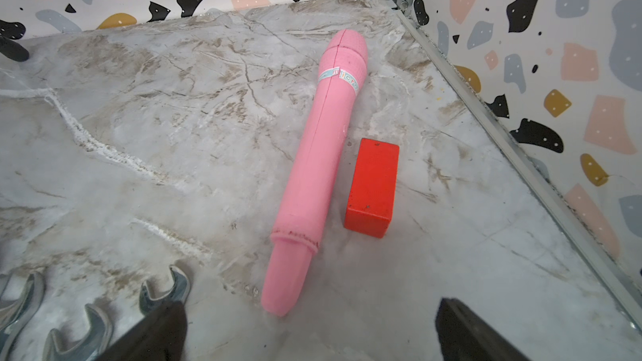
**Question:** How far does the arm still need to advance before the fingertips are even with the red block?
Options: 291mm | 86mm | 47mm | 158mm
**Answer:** 86mm

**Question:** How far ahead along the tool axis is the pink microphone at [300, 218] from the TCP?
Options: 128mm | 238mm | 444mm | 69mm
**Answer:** 69mm

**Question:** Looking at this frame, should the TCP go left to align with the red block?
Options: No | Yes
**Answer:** No

